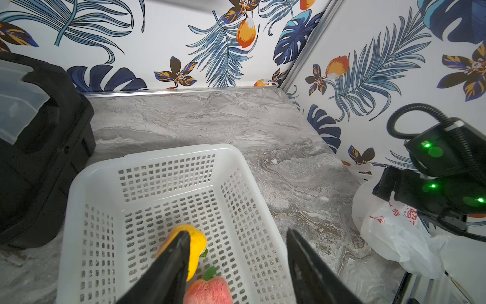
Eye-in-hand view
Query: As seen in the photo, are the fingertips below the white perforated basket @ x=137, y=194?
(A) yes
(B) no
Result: A
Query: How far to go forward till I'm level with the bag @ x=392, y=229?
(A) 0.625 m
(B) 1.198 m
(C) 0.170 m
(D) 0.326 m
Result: C
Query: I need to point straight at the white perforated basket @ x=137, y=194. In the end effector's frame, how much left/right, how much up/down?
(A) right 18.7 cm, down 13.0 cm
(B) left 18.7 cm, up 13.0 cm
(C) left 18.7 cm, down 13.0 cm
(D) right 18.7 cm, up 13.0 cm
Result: C
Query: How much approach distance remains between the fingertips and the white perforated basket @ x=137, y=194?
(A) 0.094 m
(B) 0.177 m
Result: B
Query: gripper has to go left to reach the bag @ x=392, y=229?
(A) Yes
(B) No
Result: B
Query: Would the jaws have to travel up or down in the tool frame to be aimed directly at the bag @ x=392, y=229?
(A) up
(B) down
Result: B
